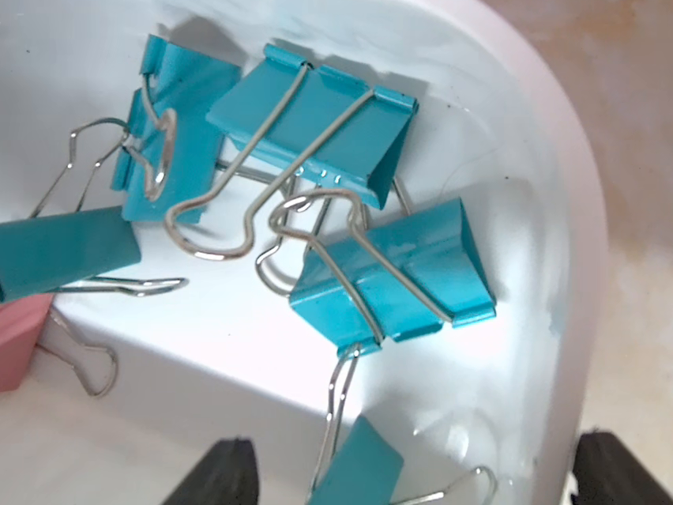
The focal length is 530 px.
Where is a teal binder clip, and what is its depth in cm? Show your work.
Position in the image: (184, 80)
Edge pixels: (127, 124), (220, 148)
Apparent size = sqrt((220 - 127)^2 + (148 - 124)^2) = 96 px
Real size: about 3.3 cm
Distance from the camera = focal length * real size / apparent size = 530 * 3.3 / 96 = 18.2 cm
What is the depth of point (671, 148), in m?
0.154
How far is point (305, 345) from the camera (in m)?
0.182
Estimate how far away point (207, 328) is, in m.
0.190
